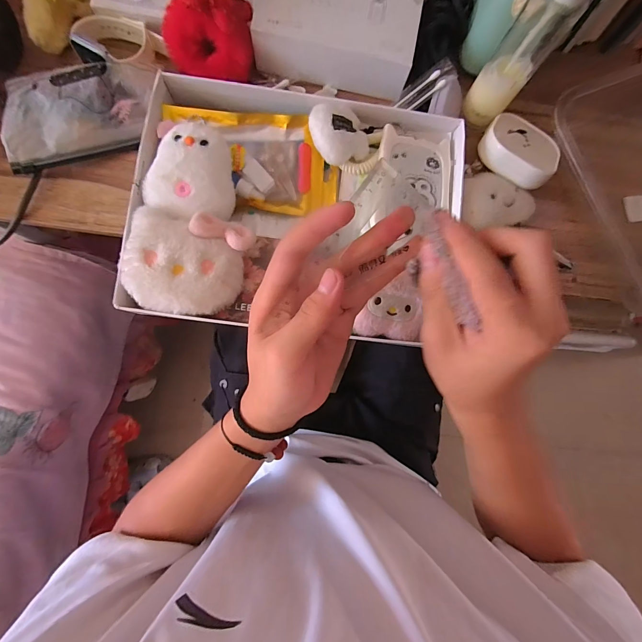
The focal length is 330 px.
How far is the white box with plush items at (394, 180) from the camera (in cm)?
32.4
